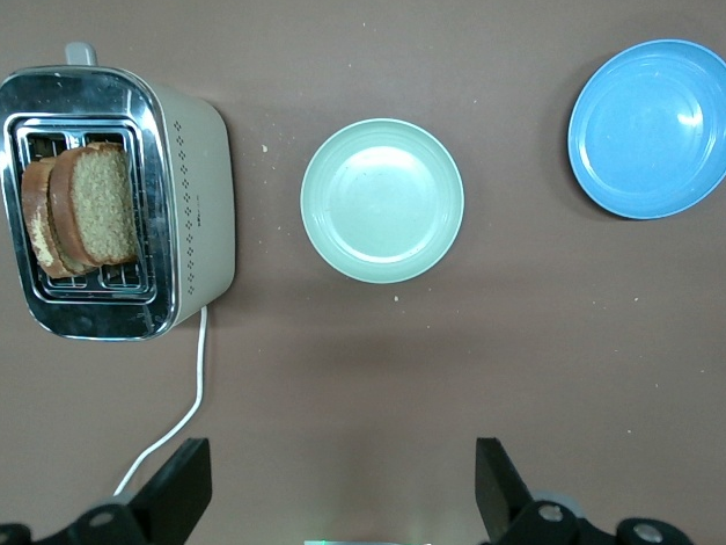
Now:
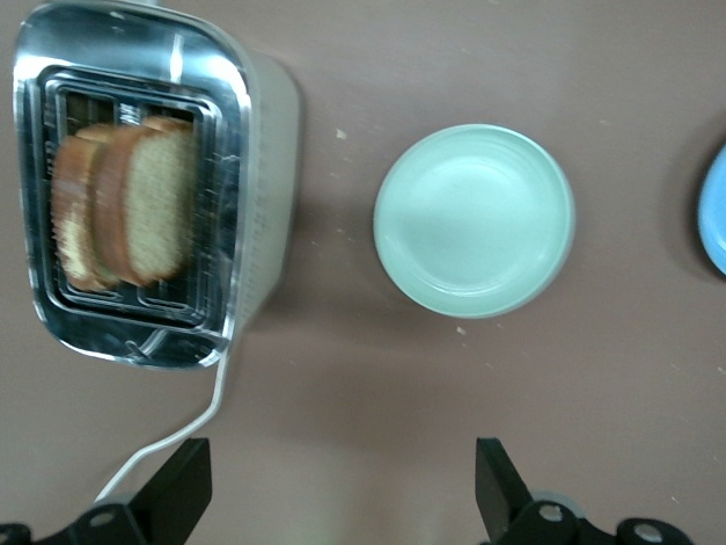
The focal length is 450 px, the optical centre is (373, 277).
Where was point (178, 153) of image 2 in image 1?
[117, 167]
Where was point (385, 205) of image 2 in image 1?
[308, 199]
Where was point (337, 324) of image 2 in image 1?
[291, 309]
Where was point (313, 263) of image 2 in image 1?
[262, 259]
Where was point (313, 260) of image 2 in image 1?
[261, 256]
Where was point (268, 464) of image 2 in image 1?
[255, 449]
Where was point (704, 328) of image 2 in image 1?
[610, 262]
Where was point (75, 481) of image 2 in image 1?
[92, 491]
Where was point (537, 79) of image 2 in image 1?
[412, 77]
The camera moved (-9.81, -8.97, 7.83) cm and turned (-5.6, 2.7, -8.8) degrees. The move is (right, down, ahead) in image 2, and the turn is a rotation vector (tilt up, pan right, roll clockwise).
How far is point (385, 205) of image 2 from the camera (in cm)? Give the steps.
In image 1: (308, 199)
Lens distortion: small
Without the rotation = (308, 199) rotated by (5.6, -2.7, 8.8) degrees = (301, 141)
Disparity in x = 301 - 385 = -84 px
Pixels from centre = 301 - 373 = -72 px
Depth = (focal length * move right - pixels from centre * move ahead) / disparity = (450 * (-9.81) - (-72) * 7.83) / (-84) = (-4414.5 - (-563.76)) / (-84) = -3850.74 / (-84) = 45.8 cm
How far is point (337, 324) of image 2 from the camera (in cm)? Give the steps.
In image 1: (291, 309)
Lens distortion: small
Without the rotation = (291, 309) rotated by (5.6, -2.7, 8.8) degrees = (268, 251)
Disparity in y = 251 - 324 = -73 px
Pixels from centre = 251 - 277 = -26 px
Depth = (focal length * move down - pixels from centre * move ahead) / disparity = (450 * (-8.97) - (-26) * 7.83) / (-73) = (-4036.5 - (-203.58)) / (-73) = -3832.92 / (-73) = 52.5 cm
